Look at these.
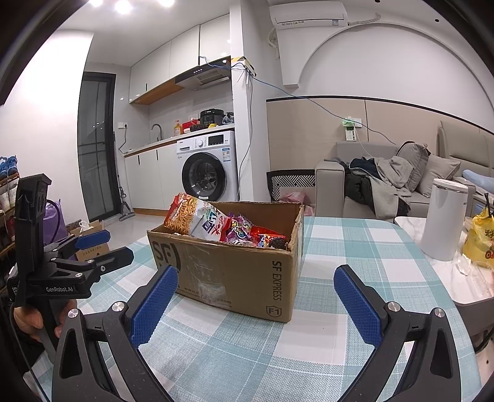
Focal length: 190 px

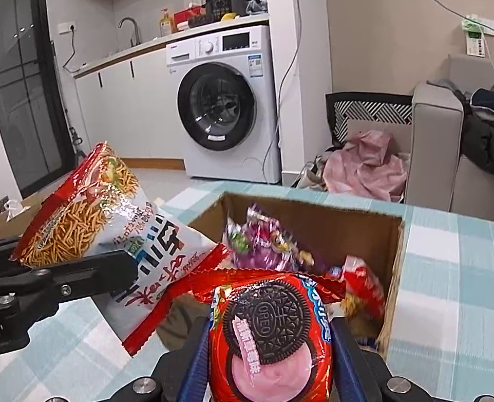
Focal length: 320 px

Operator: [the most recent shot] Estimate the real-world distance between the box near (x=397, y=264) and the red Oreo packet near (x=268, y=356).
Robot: 16.2 cm
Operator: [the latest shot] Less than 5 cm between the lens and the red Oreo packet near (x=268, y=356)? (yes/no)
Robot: No
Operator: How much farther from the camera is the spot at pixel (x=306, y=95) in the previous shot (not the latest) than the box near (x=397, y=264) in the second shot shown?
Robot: 170.7 cm
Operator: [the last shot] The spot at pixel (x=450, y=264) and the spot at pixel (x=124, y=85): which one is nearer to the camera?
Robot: The spot at pixel (x=450, y=264)
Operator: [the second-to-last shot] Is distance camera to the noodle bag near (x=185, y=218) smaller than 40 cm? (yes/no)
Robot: Yes
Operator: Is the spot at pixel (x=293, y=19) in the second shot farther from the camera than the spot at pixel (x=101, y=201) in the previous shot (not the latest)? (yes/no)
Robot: No
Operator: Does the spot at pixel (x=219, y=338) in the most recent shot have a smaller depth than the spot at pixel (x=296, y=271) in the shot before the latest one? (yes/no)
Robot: Yes
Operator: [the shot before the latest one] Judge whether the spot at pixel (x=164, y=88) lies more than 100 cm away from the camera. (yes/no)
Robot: Yes
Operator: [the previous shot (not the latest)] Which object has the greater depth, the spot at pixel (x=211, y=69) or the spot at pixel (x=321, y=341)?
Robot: The spot at pixel (x=211, y=69)
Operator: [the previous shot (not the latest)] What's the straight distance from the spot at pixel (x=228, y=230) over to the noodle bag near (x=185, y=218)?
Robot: 7.7 cm
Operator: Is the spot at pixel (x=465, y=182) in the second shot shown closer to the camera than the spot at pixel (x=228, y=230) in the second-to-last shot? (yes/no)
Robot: No
